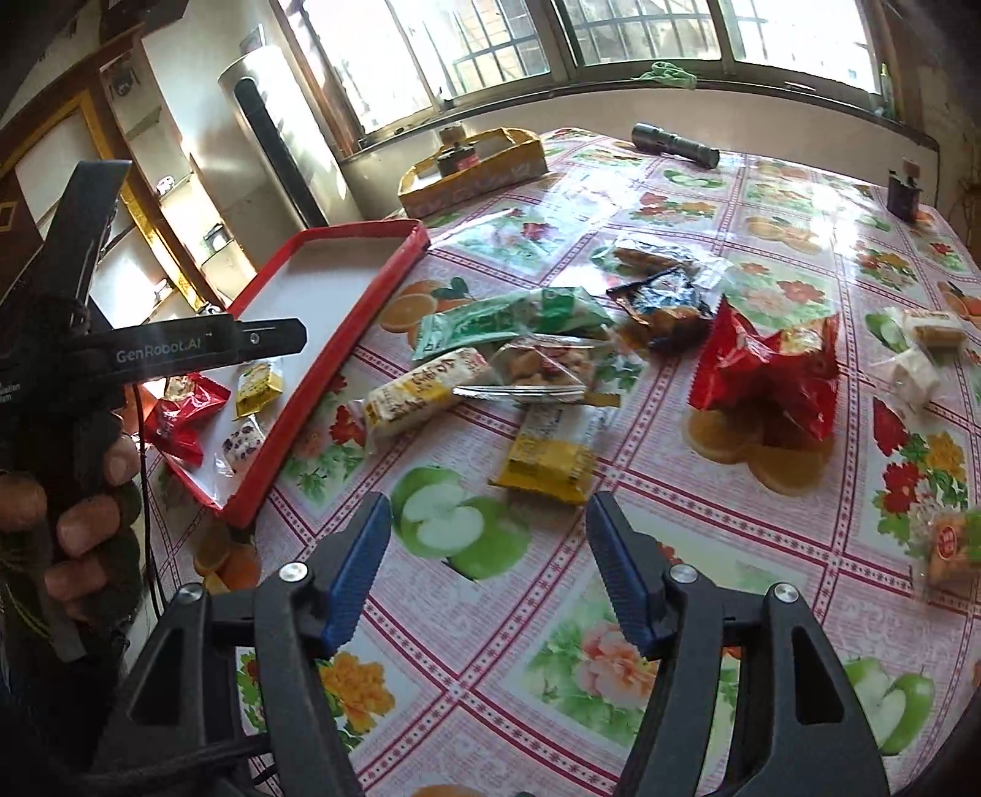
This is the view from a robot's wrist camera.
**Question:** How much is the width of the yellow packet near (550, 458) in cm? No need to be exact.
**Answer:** approximately 4 cm

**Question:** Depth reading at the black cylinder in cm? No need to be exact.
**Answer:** approximately 45 cm

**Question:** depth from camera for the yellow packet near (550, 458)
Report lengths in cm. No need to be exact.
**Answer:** approximately 17 cm

